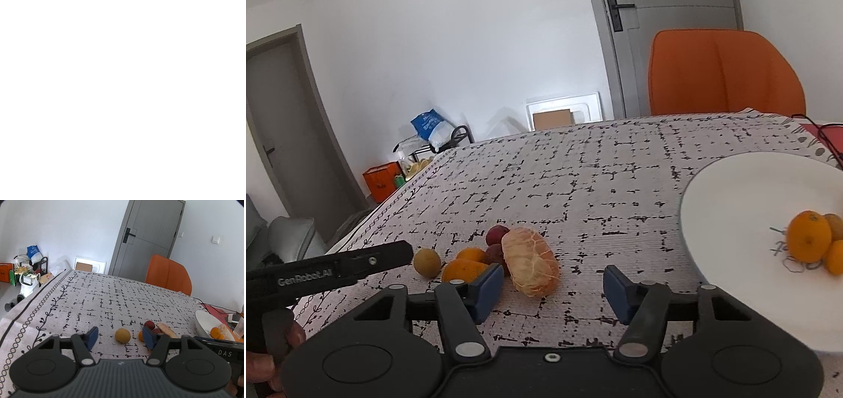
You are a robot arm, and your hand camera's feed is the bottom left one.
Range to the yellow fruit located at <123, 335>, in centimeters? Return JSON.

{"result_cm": 18.7}

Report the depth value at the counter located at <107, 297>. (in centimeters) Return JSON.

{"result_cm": 31.3}

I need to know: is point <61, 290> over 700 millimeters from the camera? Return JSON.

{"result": false}

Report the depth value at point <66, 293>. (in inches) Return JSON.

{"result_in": 11.0}

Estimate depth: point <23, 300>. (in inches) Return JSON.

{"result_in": 7.9}

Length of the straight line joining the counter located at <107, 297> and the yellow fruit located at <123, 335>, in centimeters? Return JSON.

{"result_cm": 14.9}

